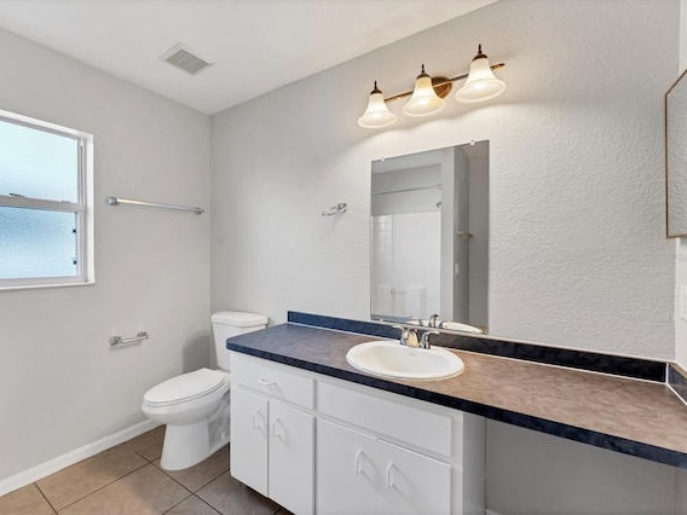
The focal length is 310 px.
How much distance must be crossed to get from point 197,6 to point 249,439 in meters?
2.13

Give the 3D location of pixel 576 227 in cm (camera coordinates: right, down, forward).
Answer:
(94, -12, 128)

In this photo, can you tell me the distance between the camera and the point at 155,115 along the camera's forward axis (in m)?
2.24

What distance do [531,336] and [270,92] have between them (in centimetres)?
222

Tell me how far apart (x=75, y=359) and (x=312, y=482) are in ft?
5.40

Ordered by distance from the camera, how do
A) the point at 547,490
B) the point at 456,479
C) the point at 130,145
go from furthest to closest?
the point at 130,145
the point at 547,490
the point at 456,479

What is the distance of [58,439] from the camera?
1787 mm

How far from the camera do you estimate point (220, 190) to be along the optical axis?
8.35 feet

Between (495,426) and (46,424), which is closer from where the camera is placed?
(495,426)

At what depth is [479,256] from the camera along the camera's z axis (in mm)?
1489

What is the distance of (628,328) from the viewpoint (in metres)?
1.20

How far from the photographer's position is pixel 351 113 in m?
1.85

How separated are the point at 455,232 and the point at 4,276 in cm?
245

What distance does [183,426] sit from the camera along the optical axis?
1839 millimetres

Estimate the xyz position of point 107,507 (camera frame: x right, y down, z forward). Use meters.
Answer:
(-1.20, 1.26, 1.52)

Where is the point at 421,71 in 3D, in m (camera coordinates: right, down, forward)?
(0.40, -0.96, 1.60)

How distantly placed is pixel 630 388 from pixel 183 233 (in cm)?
272

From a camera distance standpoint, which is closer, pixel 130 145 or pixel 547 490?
pixel 547 490

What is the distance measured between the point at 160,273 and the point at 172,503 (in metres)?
1.45

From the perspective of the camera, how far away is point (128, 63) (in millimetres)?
1887

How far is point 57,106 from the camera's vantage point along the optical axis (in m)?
1.78

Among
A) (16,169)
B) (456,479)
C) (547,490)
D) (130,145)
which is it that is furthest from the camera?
(130,145)

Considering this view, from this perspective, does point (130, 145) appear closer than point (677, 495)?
No
